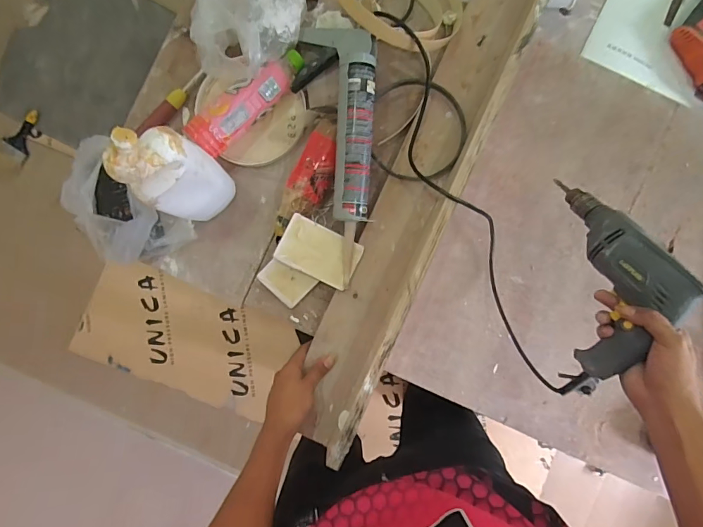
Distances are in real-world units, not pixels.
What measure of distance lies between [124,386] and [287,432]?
3.711ft

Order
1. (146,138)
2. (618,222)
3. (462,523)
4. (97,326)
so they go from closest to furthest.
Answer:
(462,523)
(146,138)
(618,222)
(97,326)

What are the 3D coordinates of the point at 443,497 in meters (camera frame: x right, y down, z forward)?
(0.086, 0.219, 0.389)

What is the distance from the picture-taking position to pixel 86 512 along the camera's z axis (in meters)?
0.77

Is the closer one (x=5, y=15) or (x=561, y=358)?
(x=561, y=358)

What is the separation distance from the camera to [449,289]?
26.51 inches

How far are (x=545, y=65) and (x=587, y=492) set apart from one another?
4.545 feet

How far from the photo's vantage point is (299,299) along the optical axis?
2.196ft

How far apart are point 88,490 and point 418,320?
0.72 m

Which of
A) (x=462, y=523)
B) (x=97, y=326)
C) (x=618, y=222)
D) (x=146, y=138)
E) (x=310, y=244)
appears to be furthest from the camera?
(x=97, y=326)

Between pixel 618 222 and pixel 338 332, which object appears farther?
pixel 338 332

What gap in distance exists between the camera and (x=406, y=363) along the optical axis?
66.9 centimetres

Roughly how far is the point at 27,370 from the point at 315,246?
143.4cm

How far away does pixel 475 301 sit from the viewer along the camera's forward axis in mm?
679

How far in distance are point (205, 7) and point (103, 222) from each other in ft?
1.13

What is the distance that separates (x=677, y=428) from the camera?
43.9 cm

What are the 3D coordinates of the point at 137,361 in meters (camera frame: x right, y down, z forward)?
(-0.731, 0.334, 1.418)

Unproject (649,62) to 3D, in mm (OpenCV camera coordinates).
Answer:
(605, -409, 843)

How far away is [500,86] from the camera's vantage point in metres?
0.60

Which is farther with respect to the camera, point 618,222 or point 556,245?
point 556,245

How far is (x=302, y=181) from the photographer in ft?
2.05

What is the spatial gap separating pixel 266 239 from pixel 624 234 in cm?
50.8

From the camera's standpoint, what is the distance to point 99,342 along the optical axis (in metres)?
1.41
